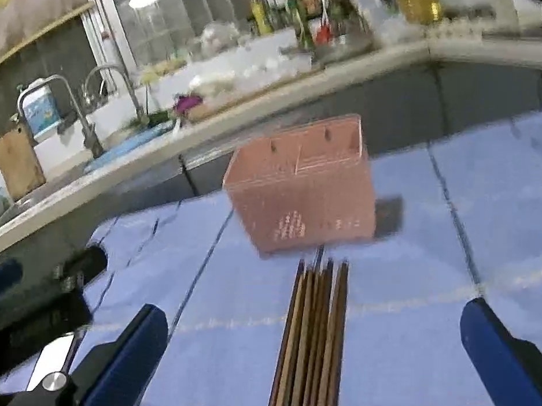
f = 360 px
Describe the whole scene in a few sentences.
A pink plastic caddy sits on a light blue surface with dark lines across it, and a bundle of brown chopsticks lies in front of it. Parts of a gripper show at the lower left and right edges. Behind them is a cluttered kitchen counter with a sink, a curved faucet, bottles and a window.

Width of the pink perforated plastic caddy at [306, 186] please.
about 16.2 cm

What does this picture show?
It shows a gripper's view of a pink caddy and some brown chopsticks on a light blue surface, with a messy kitchen counter in the background.

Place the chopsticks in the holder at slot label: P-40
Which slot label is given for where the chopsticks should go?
P-40

